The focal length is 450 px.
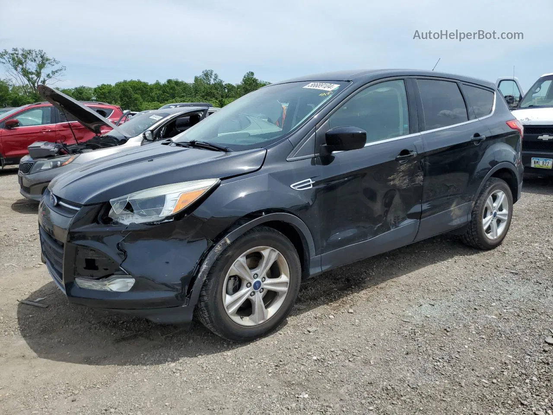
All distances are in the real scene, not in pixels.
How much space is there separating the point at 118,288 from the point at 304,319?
139 cm

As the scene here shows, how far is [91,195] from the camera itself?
2.81 meters

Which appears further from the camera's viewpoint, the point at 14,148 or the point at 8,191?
the point at 14,148

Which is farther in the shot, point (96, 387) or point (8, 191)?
point (8, 191)

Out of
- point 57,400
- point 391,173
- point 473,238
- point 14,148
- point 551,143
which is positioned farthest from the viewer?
point 14,148

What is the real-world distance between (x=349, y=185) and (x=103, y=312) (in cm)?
211

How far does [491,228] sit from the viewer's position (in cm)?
468

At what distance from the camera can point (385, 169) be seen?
140 inches

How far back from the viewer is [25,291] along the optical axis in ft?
13.0

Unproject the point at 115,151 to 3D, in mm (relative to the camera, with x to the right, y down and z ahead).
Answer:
(-2304, -805, 6465)

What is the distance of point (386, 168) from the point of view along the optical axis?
141 inches

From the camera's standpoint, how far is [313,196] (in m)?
3.17

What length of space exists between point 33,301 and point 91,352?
1.12 m

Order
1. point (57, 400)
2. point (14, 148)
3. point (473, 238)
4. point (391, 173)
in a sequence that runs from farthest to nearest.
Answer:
1. point (14, 148)
2. point (473, 238)
3. point (391, 173)
4. point (57, 400)

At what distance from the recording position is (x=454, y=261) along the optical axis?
4512 millimetres

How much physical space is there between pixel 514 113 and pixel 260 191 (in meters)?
7.58

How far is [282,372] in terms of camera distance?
2.72 meters

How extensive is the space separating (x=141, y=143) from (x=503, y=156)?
16.3ft

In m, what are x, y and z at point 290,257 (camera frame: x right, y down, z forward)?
(0.09, 0.34, 3.11)

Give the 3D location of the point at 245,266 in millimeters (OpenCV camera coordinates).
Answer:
(-202, 381, 2926)

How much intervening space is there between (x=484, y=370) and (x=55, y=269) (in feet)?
9.08

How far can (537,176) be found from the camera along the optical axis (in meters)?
9.59

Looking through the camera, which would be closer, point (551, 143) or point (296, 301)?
point (296, 301)
